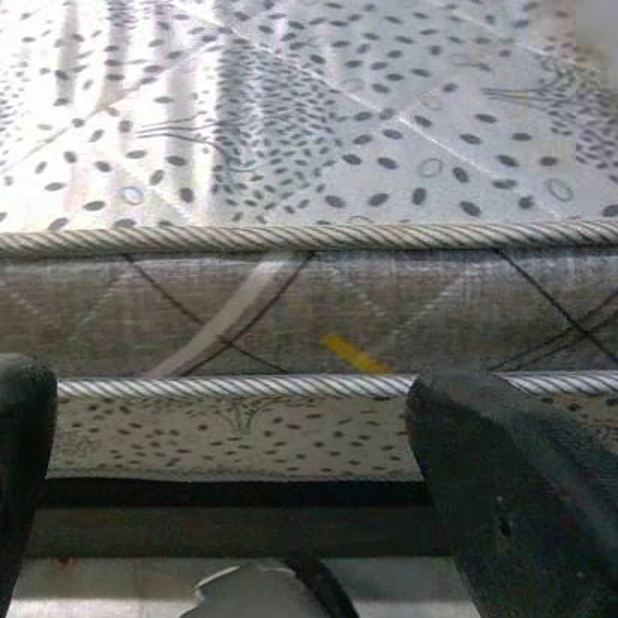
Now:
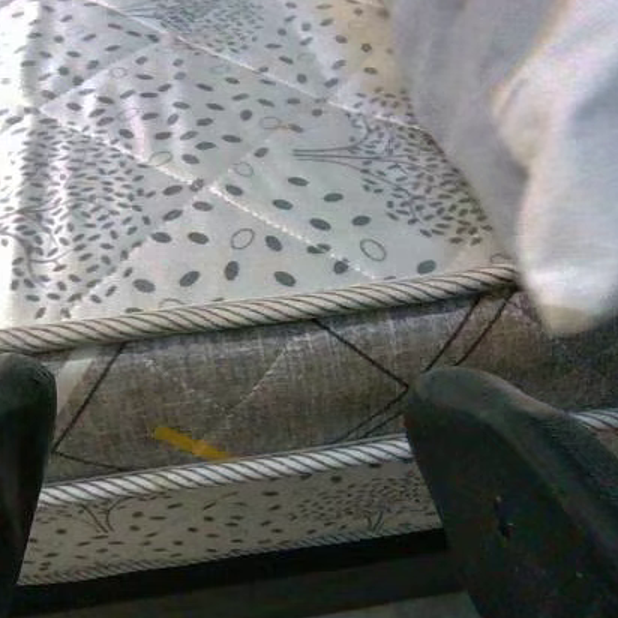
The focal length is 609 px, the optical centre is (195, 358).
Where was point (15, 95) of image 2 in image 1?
[209, 14]
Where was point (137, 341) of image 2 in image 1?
[325, 251]
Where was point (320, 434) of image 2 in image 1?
[477, 360]
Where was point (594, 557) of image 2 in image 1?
on the gripper
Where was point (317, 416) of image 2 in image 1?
[478, 341]
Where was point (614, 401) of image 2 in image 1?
out of view
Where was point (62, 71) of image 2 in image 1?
out of view
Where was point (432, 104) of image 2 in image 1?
out of view
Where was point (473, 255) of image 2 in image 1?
out of view
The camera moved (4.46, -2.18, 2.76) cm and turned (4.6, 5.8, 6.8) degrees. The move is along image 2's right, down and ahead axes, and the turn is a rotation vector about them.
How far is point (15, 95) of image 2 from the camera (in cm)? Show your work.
In image 1: (209, 14)
Lens distortion: small
Without the rotation = (209, 14) rotated by (-4.6, -5.8, -6.8) degrees = (111, 78)
Shift in x = 111 - 15 = 96 px
Pixels from centre = 111 - 195 = -84 px
Depth = (focal length × move right - pixels from centre × move ahead) / shift = (609 × 4.46 - (-84) × 2.76) / 96 = (2716.14 - (-231.84)) / 96 = 2947.98 / 96 = 30.7 cm
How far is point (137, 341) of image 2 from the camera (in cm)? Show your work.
In image 1: (325, 251)
Lens distortion: small
Without the rotation = (325, 251) rotated by (-4.6, -5.8, -6.8) degrees = (250, 291)
Shift in x = 250 - 137 = 113 px
Pixels from centre = 250 - 195 = 55 px
Depth = (focal length × move right - pixels from centre × move ahead) / shift = (609 × 4.46 - 55 × 2.76) / 113 = (2716.14 - 151.8) / 113 = 2564.34 / 113 = 22.7 cm
